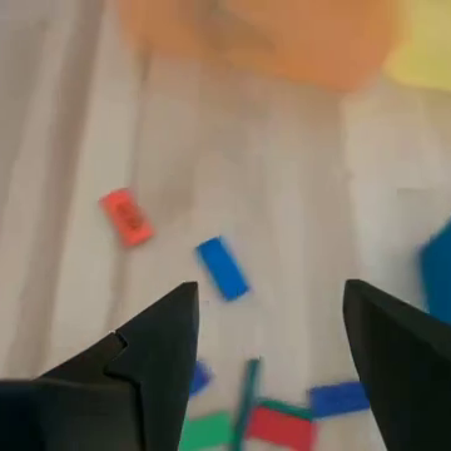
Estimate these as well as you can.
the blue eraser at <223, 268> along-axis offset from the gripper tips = 182 millimetres
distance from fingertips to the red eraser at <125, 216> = 221 millimetres
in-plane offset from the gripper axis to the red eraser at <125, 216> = left 91 millimetres / down 45 millimetres
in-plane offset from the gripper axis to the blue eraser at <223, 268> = left 16 millimetres / down 82 millimetres
